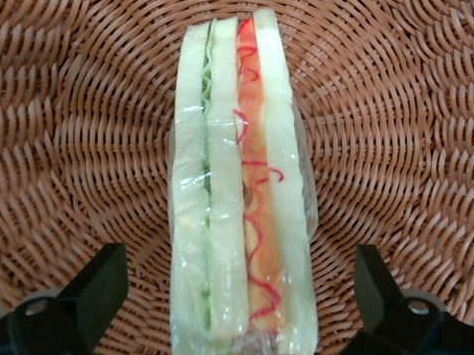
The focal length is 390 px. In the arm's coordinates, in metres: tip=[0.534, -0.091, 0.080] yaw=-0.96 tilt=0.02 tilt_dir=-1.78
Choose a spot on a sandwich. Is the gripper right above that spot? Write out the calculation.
Sandwich: at (240, 192)
Spot straight below the gripper: (243, 250)
Error right in the picture ≈ 0.001 m
Error up in the picture ≈ 0.033 m
Picture right, in the arm's axes = (cos(yaw), sin(yaw)) = (cos(-0.96), sin(-0.96)) = (0.574, -0.819)
Picture up, in the arm's axes = (-sin(yaw), cos(yaw)) = (0.819, 0.574)
Move = error right × picture right + error up × picture up = 0.001 × (0.574, -0.819) + 0.033 × (0.819, 0.574) = (0.028, 0.018) m
New position = tip + move = (0.534, -0.091) + (0.028, 0.018) = (0.562, -0.073) m
Length of the move = √(0.028² + 0.018²) = 0.033 m
Lined up (within 0.02 m)? 0.033 ≥ 0.02, so no
